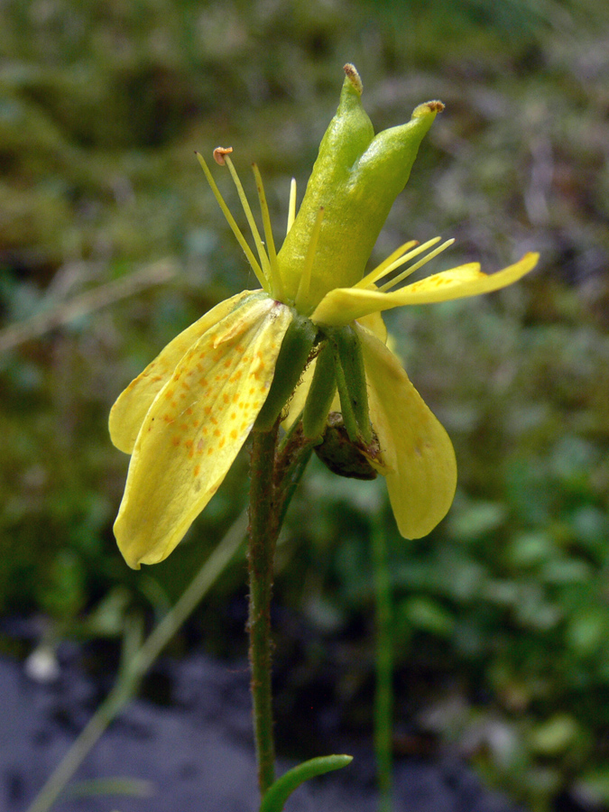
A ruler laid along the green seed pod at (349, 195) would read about 1.1 centimetres.
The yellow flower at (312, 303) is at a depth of 4.8 centimetres.
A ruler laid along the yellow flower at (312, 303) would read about 2.6 centimetres.
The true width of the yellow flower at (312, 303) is 1.8 centimetres.
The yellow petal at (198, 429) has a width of 0.4 centimetres.
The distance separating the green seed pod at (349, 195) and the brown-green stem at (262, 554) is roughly 1.7 centimetres.
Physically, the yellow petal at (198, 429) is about 1.4 centimetres in length.
